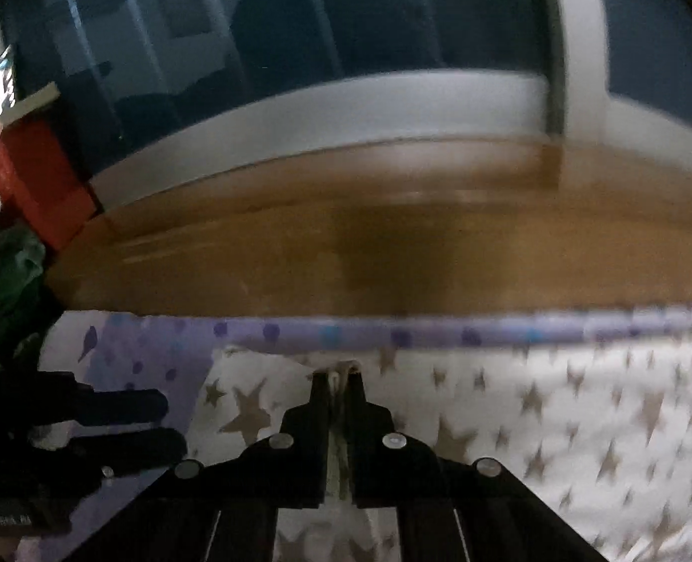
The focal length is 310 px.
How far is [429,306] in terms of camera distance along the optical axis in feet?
0.58

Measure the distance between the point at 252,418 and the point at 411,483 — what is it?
0.12 meters

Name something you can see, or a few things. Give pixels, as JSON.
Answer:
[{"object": "wide wooden ledge", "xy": [377, 246]}]

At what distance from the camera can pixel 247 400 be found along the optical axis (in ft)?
0.55

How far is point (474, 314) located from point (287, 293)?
0.376ft

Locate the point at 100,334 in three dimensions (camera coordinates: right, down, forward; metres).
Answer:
(-0.241, 0.048, 0.231)

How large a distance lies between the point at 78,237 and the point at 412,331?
40.6 centimetres

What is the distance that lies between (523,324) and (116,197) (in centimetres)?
45.2

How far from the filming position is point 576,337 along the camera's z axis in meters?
0.14

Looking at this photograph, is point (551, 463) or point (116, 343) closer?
point (551, 463)

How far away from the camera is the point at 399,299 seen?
17.7cm

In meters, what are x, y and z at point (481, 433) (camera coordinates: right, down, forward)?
(0.068, 0.073, 0.128)

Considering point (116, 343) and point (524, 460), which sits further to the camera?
point (116, 343)

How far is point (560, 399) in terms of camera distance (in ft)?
0.42

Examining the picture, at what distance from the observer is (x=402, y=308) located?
181 millimetres

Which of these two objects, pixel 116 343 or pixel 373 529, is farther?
pixel 116 343

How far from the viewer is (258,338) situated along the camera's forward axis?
0.646 ft

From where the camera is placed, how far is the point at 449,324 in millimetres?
175
